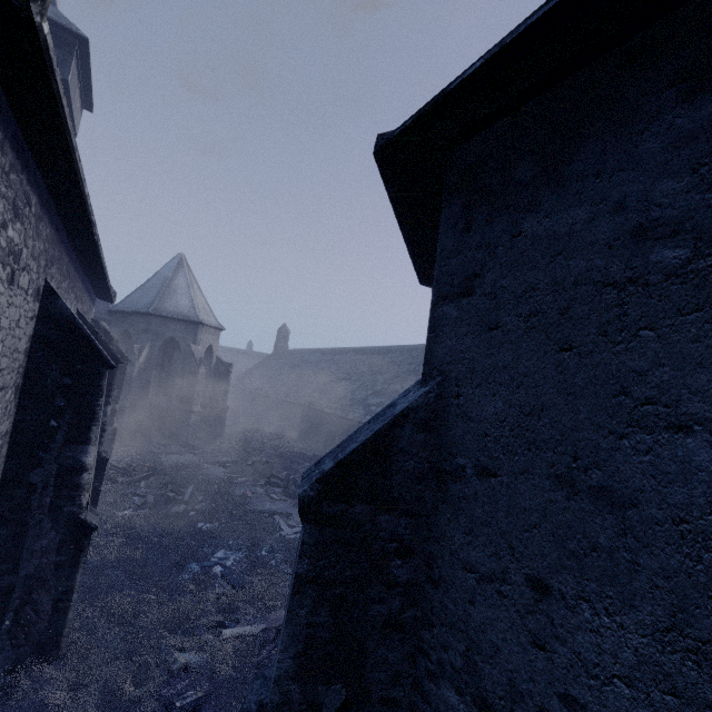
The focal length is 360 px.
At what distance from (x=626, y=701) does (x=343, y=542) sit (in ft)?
5.91

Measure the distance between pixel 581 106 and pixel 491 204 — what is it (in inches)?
31.7

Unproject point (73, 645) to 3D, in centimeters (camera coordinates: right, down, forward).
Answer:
(-431, 443, 544)

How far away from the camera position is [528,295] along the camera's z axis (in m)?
2.54

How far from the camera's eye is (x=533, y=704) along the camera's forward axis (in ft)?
6.84

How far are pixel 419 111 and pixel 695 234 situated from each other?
6.82 feet

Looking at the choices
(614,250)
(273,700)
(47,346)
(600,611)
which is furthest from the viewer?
(47,346)

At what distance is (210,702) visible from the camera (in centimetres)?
527

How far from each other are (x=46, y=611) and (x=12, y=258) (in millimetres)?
5080

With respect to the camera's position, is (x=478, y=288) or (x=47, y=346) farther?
(x=47, y=346)

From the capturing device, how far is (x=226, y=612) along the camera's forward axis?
23.6 ft

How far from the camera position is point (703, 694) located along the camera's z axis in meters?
1.54

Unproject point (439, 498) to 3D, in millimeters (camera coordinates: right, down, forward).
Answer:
(684, 1165, 2900)

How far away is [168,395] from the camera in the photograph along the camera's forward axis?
21406 mm

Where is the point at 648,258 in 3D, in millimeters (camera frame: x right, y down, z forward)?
(1618, -539, 1973)

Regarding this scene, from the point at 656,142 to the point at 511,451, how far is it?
2023 mm

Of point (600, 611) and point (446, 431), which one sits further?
point (446, 431)

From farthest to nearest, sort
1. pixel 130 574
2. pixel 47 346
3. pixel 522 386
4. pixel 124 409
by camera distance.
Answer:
pixel 124 409, pixel 130 574, pixel 47 346, pixel 522 386

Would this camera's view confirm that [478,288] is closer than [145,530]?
Yes

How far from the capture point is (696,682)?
1563 mm

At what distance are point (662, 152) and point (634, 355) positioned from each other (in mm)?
1153

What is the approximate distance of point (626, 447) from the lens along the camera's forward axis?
1912 millimetres

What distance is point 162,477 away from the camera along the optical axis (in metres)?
14.3
